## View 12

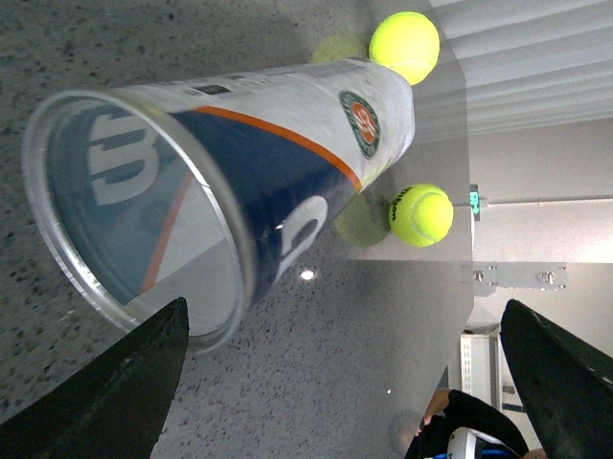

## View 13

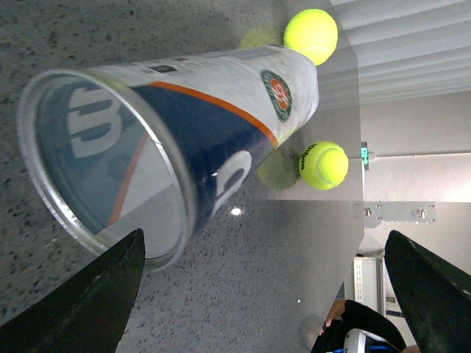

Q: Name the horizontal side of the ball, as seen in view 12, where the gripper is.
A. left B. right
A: A
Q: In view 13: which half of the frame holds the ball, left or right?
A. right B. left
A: A
